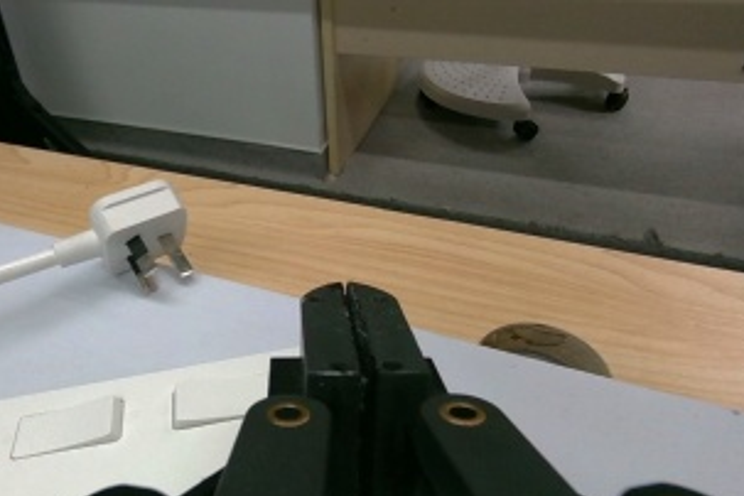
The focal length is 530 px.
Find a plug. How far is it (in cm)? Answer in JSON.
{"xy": [138, 217], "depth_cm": 20.7}
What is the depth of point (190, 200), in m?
0.31
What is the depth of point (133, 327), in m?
0.21
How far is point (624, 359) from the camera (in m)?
0.21
